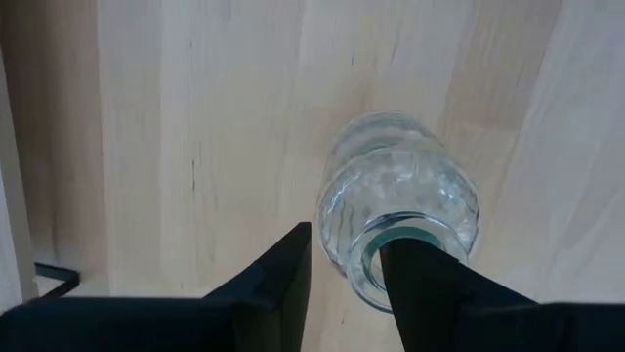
Which is at less depth: point x=191, y=20 or point x=130, y=157?

Point x=191, y=20

Give me the depth of point x=582, y=18. (Unit: inches)

6.6 inches

Depth estimate for point x=22, y=92, please. (Unit: inches)

9.0 inches

